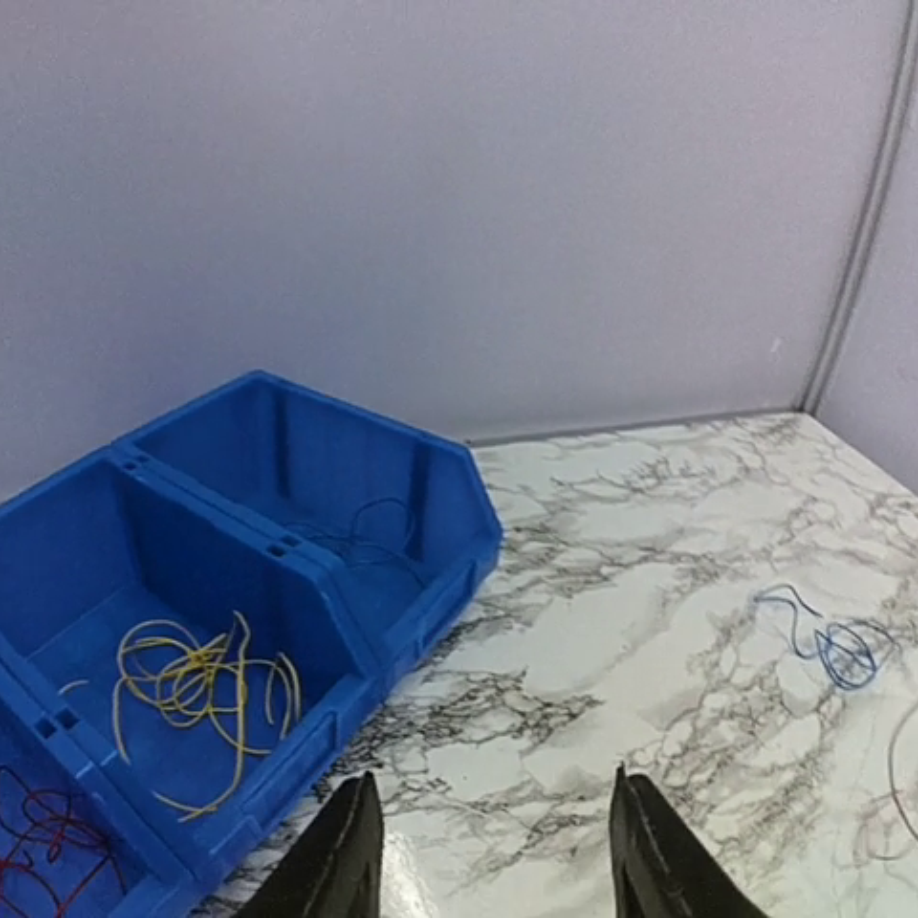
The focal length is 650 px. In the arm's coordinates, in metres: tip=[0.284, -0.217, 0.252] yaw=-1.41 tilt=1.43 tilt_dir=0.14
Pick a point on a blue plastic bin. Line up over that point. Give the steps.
Blue plastic bin: pixel (102, 549)
Where the gripper would land: below the image
Error right in the image ≈ -0.251 m
Error up in the image ≈ 0.253 m
Image right, in the arm's axes = (cos(yaw), sin(yaw)) = (cos(-1.41), sin(-1.41)) = (0.160, -0.987)
Image up, in the arm's axes = (-sin(yaw), cos(yaw)) = (0.987, 0.160)
Move = error right * image right + error up * image up = -0.251 * (0.160, -0.987) + 0.253 * (0.987, 0.160) = (0.210, 0.288) m
Goal = tip + move = (0.284, -0.217) + (0.210, 0.288) = (0.494, 0.071) m
Length of the move = sqrt(0.210^2 + 0.288^2) = 0.356 m
Lined up already (within 0.02 m)? 0.356 >= 0.02, so no
